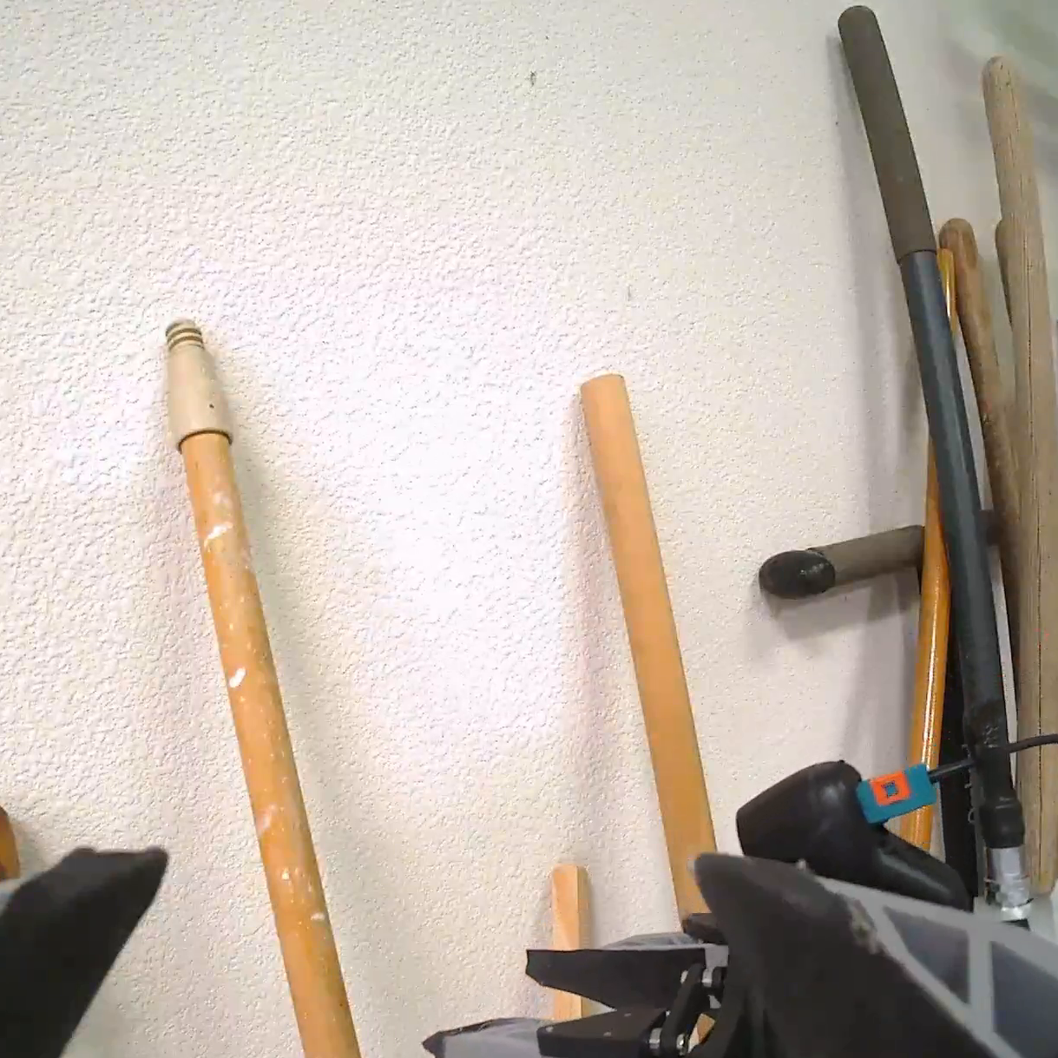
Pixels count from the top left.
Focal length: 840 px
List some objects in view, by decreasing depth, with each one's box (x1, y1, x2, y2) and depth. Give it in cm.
wooden pole: [939, 218, 1036, 654], 70.7 cm
black tool handle: [757, 510, 994, 601], 59.9 cm
black tool handle: [839, 5, 1025, 856], 58.7 cm

